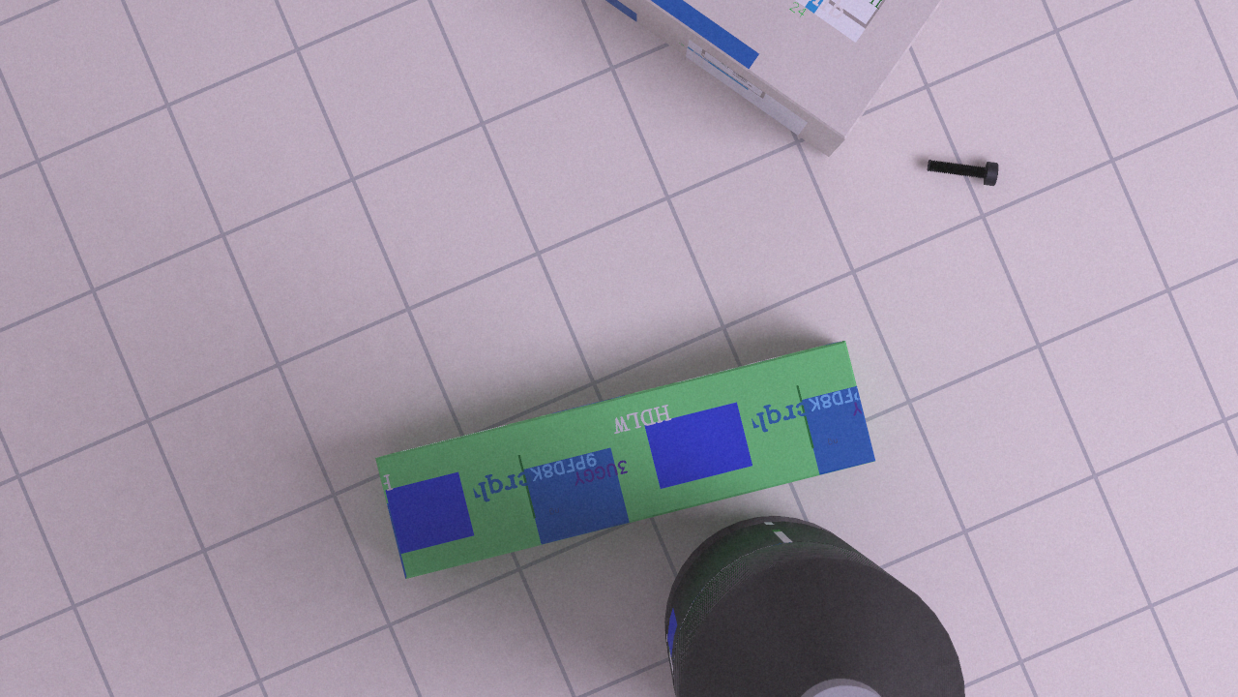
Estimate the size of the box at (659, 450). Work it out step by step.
True size ≈ 18.7 cm
Opposite edges: (391, 518), (860, 400)
Size in the image = sqrt((860 - 391)^2 + (518 - 400)^2) = 484 px
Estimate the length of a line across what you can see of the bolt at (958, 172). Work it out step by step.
True size ≈ 2.5 cm
Opposite edges: (934, 172), (997, 174)
Size in the image = sqrt((997 - 934)^2 + (174 - 172)^2) = 63 px
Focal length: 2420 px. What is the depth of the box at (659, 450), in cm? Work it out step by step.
Depth = focal length * true size / size in the image = 2420 * 18.7 / 484 = 93.5 cm
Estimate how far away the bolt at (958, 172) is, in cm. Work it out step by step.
Depth = focal length * true size / size in the image = 2420 * 2.5 / 63 = 96.0 cm
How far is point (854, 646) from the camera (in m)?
0.70
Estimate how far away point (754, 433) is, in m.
0.94
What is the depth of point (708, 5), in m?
0.91
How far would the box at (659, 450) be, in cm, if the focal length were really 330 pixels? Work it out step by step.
Depth = focal length * true size / size in the image = 330 * 18.7 / 484 = 12.8 cm
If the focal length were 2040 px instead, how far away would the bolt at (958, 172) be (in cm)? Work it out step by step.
Depth = focal length * true size / size in the image = 2040 * 2.5 / 63 = 81.0 cm
